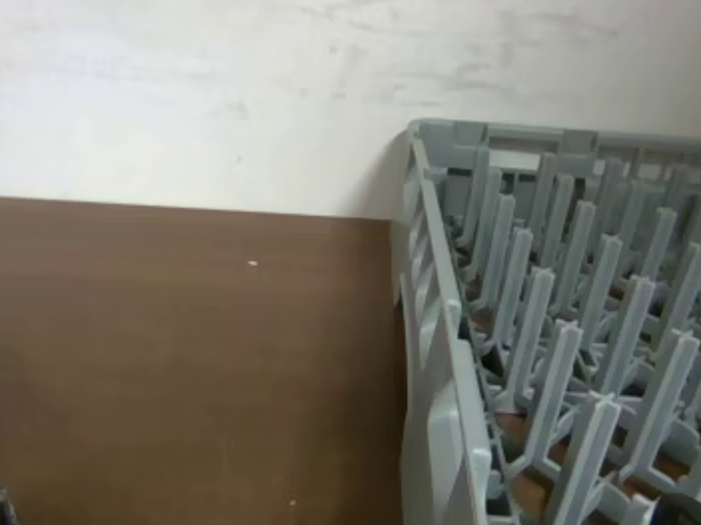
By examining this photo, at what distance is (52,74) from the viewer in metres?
0.56

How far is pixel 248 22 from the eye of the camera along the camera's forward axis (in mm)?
548

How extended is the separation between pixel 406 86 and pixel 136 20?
23.6cm

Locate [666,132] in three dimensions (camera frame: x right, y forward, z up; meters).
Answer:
(0.285, 0.600, 0.117)

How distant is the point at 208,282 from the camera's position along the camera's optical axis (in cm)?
50.1

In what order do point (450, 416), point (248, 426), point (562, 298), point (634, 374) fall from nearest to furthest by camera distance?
point (450, 416)
point (248, 426)
point (634, 374)
point (562, 298)

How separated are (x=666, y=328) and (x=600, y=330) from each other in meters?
0.04

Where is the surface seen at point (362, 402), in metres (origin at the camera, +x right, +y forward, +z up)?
(0.007, 0.386, -0.084)

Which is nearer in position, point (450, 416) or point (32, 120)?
point (450, 416)

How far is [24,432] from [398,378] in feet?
0.72

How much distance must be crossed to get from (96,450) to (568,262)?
36.6 cm

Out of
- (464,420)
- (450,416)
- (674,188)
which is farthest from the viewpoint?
(674,188)

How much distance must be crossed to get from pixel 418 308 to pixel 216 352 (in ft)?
0.49

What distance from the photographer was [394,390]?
39.8 centimetres

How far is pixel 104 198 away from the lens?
0.61 meters

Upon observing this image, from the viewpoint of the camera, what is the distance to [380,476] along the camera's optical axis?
0.33 m

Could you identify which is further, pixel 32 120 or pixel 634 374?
pixel 32 120

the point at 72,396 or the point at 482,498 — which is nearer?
the point at 482,498

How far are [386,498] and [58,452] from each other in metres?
0.17

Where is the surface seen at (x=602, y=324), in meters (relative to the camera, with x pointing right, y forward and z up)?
(0.179, 0.467, -0.044)

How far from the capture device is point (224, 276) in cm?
50.9

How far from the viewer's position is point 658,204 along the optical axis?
0.58 m

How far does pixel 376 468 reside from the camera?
338 millimetres
